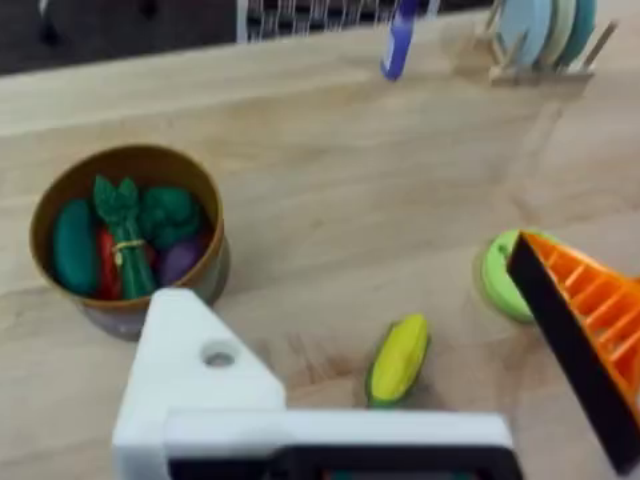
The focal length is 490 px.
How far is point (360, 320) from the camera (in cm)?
44.5
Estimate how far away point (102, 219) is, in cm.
40.5
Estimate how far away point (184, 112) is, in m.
0.591
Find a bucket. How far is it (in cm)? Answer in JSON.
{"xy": [128, 234], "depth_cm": 39.7}
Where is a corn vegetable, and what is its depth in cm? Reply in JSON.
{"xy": [398, 359], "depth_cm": 40.0}
